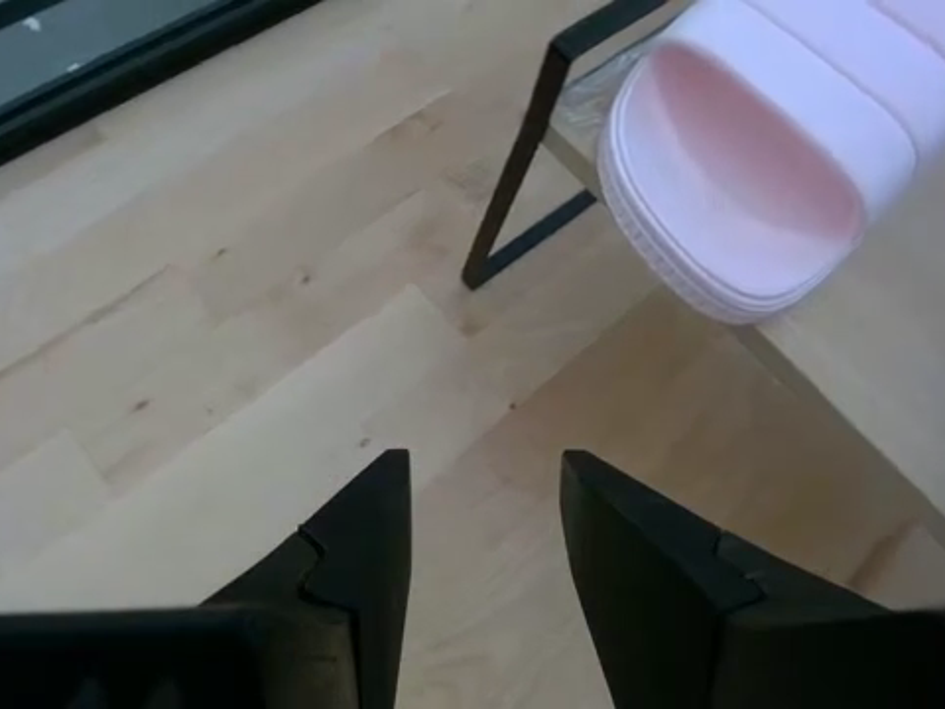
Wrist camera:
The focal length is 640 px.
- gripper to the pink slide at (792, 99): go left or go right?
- Right
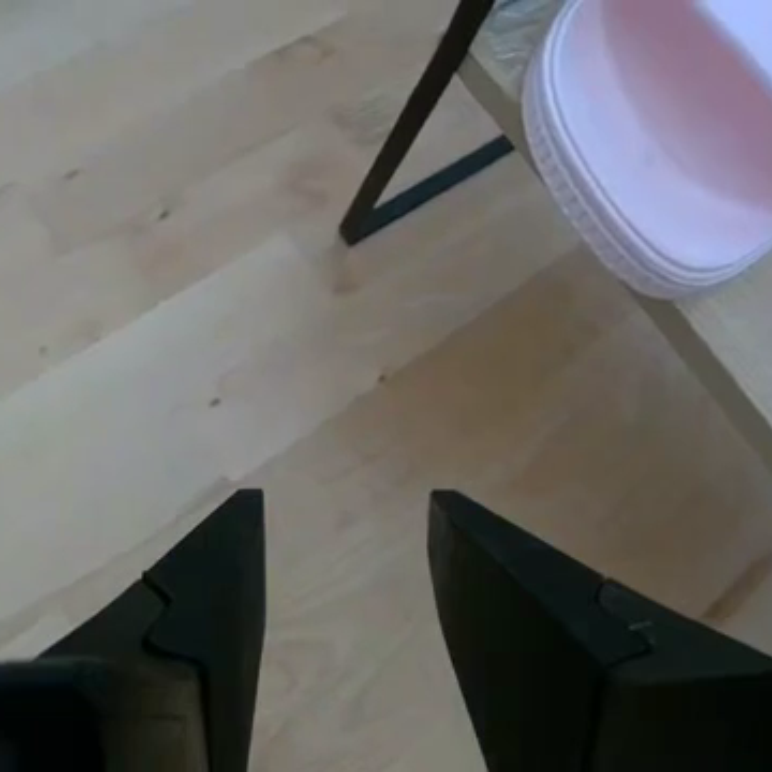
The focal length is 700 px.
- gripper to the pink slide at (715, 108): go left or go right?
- Right
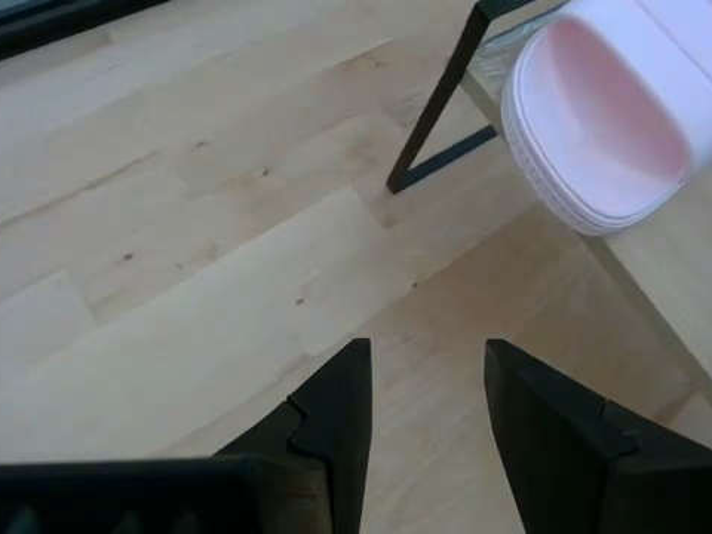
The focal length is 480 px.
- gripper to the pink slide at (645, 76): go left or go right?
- Right
